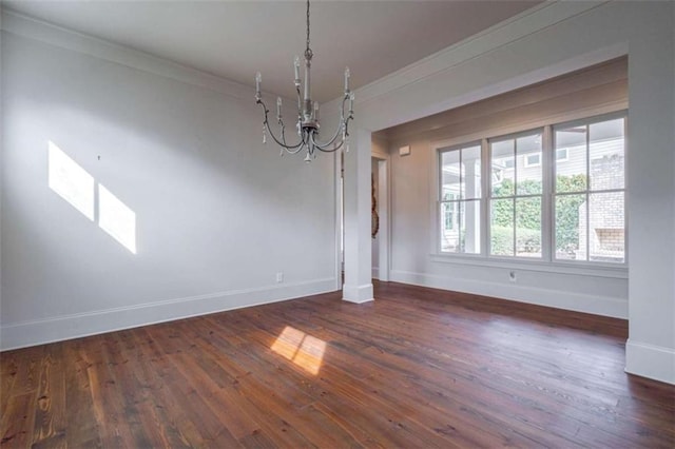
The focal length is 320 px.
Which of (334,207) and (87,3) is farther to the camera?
(334,207)

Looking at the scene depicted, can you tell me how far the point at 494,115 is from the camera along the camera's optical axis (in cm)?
471

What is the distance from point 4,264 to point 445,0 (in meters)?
4.34

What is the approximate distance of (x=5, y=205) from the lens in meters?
2.76

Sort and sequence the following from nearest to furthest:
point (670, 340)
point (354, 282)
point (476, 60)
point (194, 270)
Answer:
point (670, 340)
point (476, 60)
point (194, 270)
point (354, 282)

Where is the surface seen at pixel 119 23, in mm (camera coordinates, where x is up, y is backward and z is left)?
(1821, -2877, 1974)

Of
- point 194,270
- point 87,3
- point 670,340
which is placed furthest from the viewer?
point 194,270

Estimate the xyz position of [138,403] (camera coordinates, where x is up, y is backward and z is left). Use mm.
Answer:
(-1095, -1943, 1217)

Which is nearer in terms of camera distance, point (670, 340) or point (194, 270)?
point (670, 340)

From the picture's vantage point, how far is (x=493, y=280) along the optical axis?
471 centimetres

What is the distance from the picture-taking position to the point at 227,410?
1.86m

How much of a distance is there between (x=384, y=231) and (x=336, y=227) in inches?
50.0

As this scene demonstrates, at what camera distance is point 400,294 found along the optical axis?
4871 mm

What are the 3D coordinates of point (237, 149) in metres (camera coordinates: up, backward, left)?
(0.99, -4.16, 1.31)

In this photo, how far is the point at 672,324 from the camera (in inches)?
84.1

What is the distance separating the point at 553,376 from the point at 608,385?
0.31 m

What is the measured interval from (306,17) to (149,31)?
4.96 feet

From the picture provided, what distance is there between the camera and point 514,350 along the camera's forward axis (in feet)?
8.95

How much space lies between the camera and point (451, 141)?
522cm

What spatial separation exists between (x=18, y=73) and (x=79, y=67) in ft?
1.52

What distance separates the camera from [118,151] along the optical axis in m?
3.29

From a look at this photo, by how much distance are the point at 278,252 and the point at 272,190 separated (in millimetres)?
892

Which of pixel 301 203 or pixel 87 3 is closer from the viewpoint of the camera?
pixel 87 3
